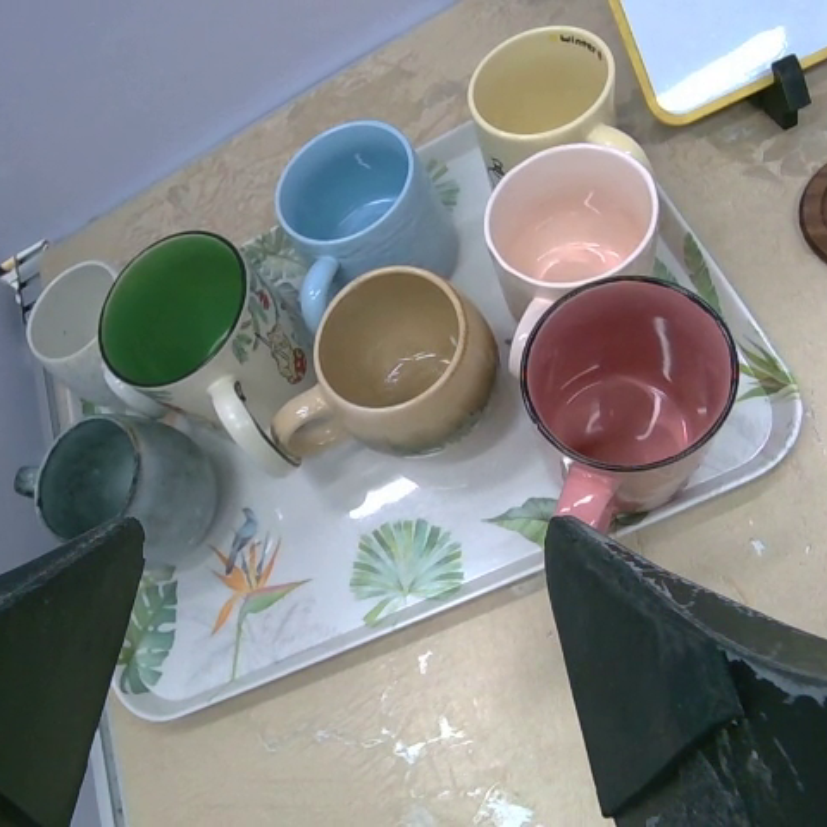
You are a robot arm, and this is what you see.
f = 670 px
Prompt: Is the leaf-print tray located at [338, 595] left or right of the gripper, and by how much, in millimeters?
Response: left 16 mm

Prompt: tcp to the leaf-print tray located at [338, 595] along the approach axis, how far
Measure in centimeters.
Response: approx. 11.7 cm

